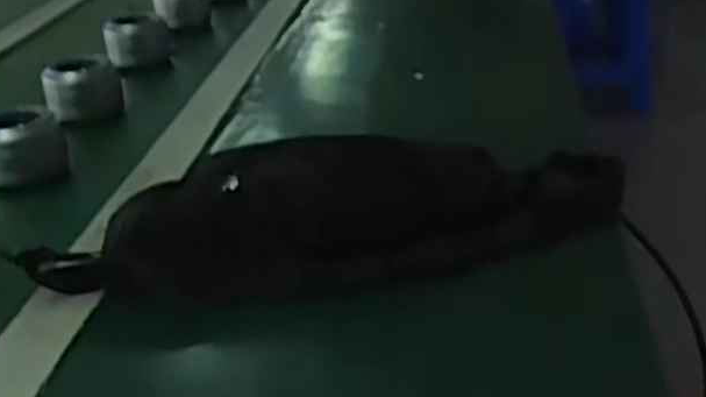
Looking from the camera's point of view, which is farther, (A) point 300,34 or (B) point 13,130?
(A) point 300,34

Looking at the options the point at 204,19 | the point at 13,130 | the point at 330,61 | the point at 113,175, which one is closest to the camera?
the point at 13,130

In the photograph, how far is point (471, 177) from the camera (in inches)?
24.95

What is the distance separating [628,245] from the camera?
645 mm

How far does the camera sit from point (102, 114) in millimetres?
951

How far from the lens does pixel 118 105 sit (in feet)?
3.163

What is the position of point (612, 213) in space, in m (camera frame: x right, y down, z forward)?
(0.196, 0.011, 0.664)

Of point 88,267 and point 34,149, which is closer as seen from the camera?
point 88,267

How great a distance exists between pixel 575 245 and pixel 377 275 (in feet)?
0.472

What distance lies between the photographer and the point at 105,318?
1.924ft

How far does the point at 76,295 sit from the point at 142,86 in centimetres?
60.5

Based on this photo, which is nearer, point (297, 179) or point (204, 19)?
point (297, 179)

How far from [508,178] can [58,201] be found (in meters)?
0.413

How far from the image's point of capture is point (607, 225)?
646 mm

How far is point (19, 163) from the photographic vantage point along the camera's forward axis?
2.552ft

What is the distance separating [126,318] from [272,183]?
143 millimetres

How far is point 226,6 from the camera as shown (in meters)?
1.468

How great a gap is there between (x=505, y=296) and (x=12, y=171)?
1.459 feet

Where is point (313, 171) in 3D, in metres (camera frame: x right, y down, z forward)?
(-0.029, -0.020, 0.656)

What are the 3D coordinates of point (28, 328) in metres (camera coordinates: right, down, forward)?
(-0.199, 0.080, 0.546)

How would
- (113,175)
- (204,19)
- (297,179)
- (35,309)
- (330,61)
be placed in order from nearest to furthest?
1. (35,309)
2. (297,179)
3. (113,175)
4. (330,61)
5. (204,19)

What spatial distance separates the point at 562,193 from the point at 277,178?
217mm

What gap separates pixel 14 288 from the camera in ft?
2.240
